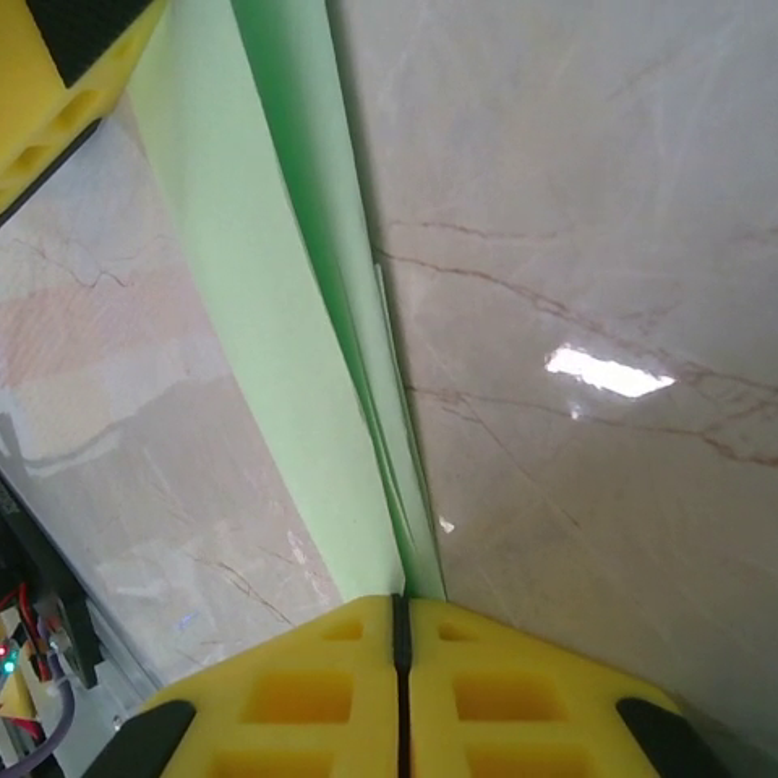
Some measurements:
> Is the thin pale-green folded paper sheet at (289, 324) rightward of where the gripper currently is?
No.
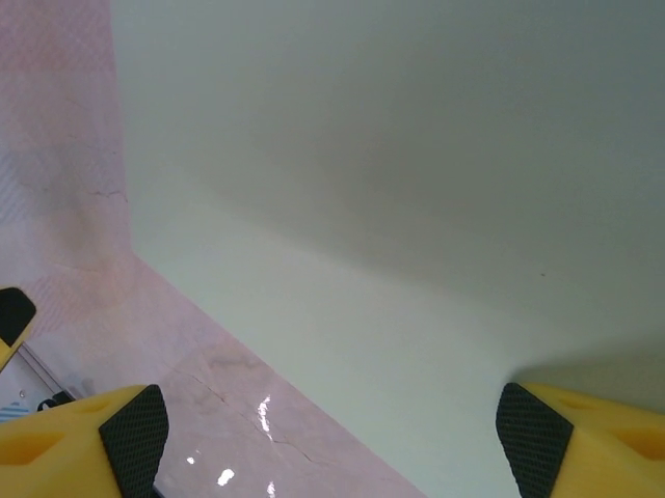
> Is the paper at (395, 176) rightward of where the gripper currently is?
Yes.
